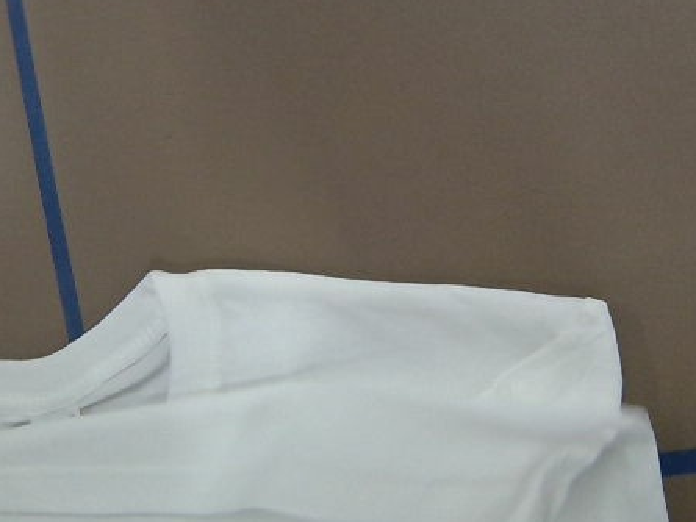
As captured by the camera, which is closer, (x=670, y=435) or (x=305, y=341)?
(x=670, y=435)

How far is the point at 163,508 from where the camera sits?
1.192 ft

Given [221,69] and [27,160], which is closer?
[221,69]

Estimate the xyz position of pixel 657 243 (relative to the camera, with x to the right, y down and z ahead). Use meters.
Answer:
(0.127, -0.007, 0.289)

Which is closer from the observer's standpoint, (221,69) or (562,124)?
(562,124)

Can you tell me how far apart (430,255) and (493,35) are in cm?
10.0

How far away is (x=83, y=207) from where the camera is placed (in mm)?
376

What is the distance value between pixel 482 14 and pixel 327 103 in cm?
8.0

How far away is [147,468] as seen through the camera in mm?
366

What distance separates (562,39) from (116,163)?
22.3cm

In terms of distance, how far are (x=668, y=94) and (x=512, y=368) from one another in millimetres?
131

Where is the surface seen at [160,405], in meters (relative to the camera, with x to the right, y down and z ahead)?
(-0.091, 0.070, 0.363)

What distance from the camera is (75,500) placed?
38.0 cm

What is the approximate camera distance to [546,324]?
30.2 centimetres

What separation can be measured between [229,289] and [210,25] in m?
0.128

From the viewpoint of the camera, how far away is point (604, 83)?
0.957ft

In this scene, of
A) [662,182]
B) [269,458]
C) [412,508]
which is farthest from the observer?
[269,458]

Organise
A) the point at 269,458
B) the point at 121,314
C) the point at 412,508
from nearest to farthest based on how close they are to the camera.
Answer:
the point at 412,508 → the point at 269,458 → the point at 121,314

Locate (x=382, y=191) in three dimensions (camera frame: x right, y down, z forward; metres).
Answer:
(0.016, -0.031, 0.325)

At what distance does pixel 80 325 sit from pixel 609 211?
264mm

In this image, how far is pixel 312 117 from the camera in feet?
1.098

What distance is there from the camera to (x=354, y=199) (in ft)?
1.082

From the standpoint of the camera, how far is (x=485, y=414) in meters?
0.312
